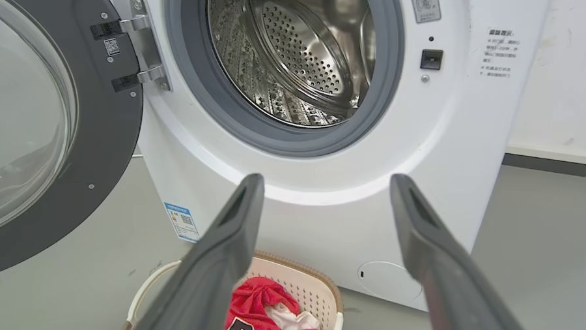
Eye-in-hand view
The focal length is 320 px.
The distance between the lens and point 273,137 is 20.5 inches.
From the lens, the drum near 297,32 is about 31.4 inches away.
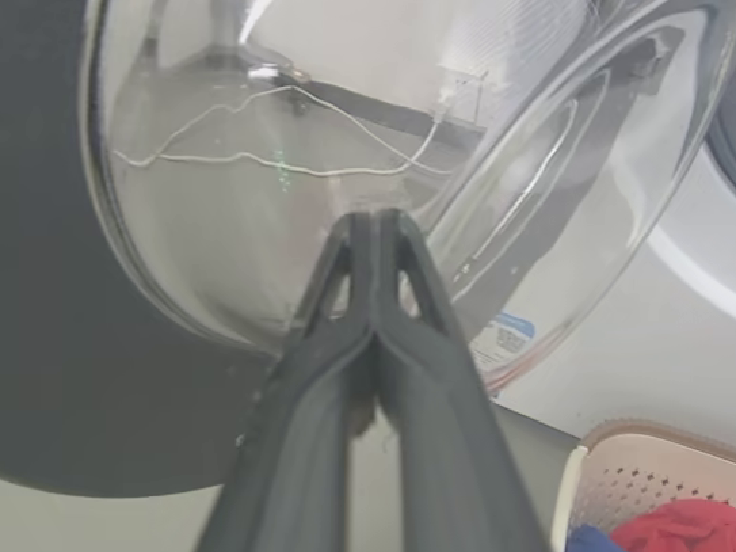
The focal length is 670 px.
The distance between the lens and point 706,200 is 20.8 inches.
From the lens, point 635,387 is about 25.3 inches away.
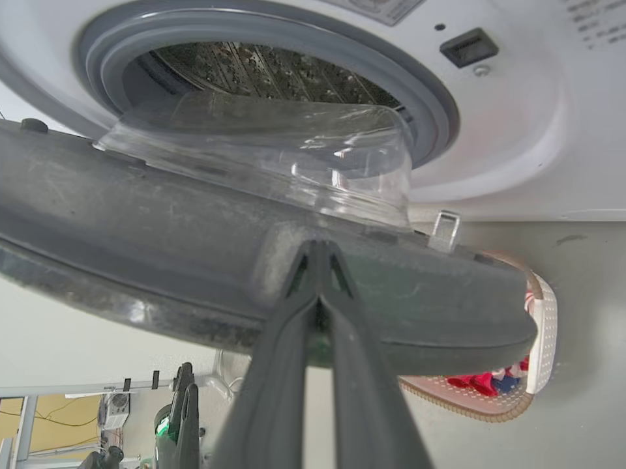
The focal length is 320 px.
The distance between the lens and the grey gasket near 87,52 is 8.9 inches.
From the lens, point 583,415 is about 18.2 inches away.
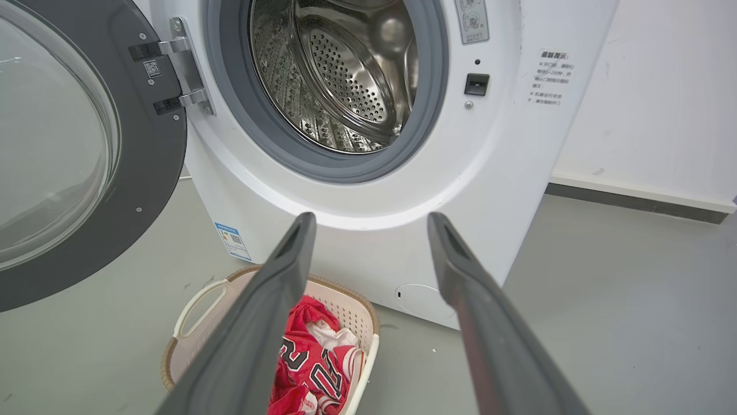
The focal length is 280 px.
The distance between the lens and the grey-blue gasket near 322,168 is 17.9 inches.
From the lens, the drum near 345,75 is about 29.3 inches away.
